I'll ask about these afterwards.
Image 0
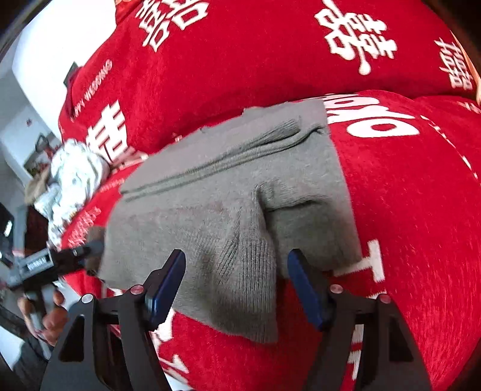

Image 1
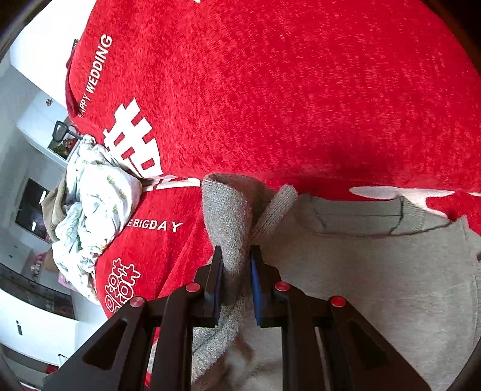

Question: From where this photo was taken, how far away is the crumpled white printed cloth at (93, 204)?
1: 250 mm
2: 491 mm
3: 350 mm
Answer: 2

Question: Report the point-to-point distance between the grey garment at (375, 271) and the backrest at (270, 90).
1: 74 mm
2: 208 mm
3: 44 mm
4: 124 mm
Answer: 2

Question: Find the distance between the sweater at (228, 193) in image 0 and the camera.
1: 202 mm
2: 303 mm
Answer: 1

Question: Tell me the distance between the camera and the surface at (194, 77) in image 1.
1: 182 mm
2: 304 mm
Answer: 1

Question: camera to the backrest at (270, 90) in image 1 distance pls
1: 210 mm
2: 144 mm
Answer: 2

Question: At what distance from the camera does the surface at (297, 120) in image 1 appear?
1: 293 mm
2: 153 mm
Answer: 2

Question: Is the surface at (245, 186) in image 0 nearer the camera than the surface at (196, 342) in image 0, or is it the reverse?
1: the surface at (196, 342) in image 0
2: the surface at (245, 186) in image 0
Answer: 1

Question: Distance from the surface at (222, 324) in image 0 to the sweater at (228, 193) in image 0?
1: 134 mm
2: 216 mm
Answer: 1

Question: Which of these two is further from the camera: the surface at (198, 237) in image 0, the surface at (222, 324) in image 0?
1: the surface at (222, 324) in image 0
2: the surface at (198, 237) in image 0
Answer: 2

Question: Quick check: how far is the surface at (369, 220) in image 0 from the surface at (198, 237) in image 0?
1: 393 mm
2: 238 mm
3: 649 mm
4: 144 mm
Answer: 4

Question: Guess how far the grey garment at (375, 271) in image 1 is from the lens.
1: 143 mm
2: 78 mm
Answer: 1

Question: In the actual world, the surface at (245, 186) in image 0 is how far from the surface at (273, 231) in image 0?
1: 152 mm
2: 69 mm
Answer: 2

